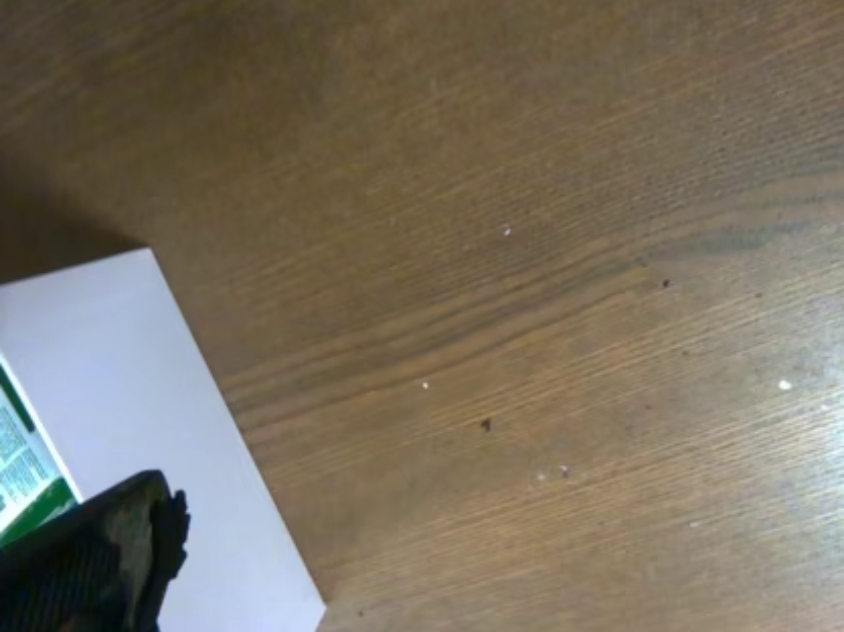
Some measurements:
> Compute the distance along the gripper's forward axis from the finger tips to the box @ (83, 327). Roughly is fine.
For the fingertips to be even with the box @ (83, 327), the arm must advance 0.13 metres.
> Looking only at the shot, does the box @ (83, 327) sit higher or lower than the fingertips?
The box @ (83, 327) is higher in the shot.
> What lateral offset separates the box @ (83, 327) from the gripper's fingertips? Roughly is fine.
Lining my fingers up with the box @ (83, 327) takes a sideways move of 0.15 metres left.
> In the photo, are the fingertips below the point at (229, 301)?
Yes.
